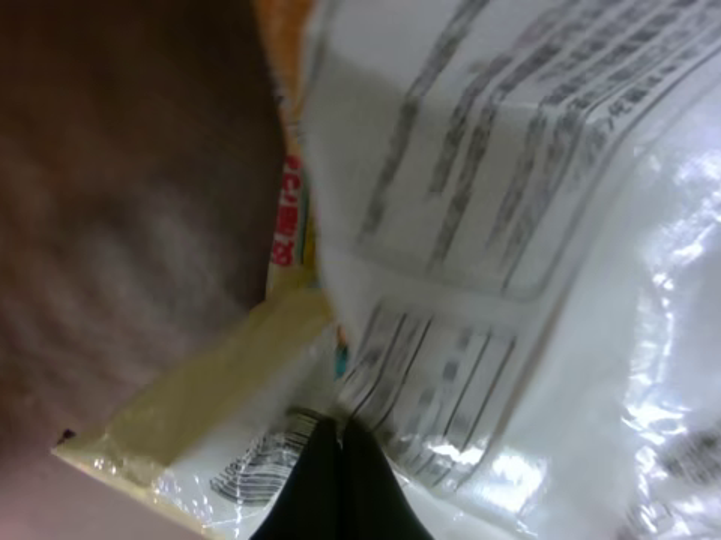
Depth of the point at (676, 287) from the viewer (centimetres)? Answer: 9.3 centimetres
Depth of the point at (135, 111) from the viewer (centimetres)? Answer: 11.1 centimetres
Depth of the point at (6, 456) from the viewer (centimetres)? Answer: 22.7 centimetres
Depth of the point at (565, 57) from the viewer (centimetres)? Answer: 8.0 centimetres
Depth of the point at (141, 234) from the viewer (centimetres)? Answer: 12.9 centimetres
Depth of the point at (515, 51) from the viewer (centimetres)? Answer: 8.1 centimetres
